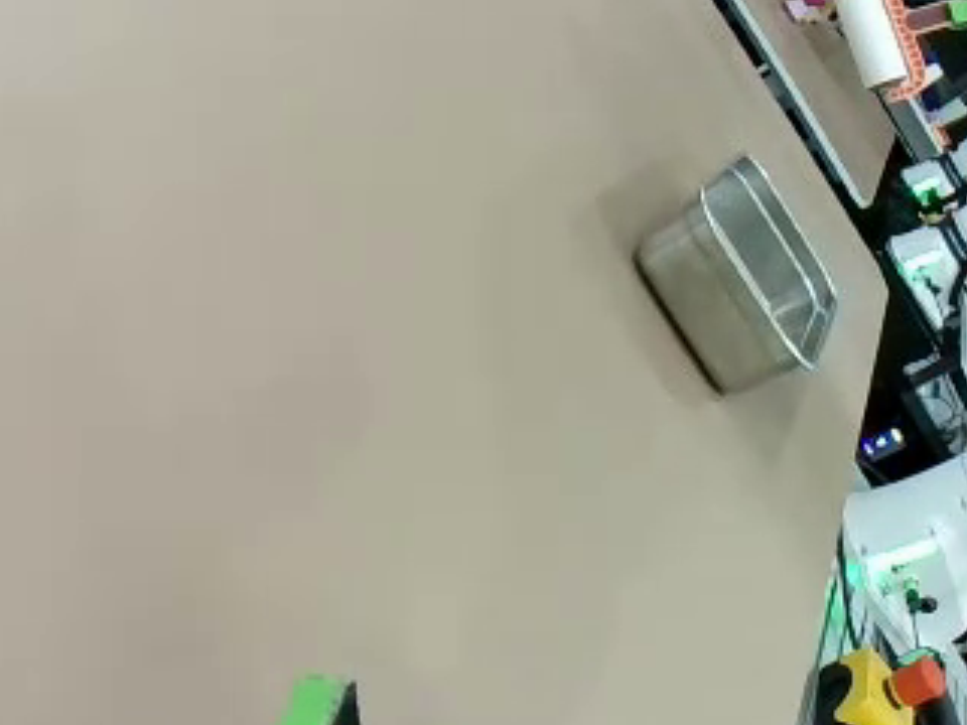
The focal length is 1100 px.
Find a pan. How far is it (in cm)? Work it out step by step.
Location: (738, 273)
Edge pixels: (690, 203), (793, 370)
Size in pixels = √((793 - 690)² + (370 - 203)²) = 196 px
Actual size ≈ 11.1 cm
Depth = focal length · actual size / size in pixels = 1100 · 11.1 / 196 = 62.3 cm
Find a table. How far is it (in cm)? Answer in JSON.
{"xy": [146, 261], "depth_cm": 31.0}
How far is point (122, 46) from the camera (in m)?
0.339
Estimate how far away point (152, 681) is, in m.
0.247
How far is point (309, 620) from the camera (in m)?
0.303
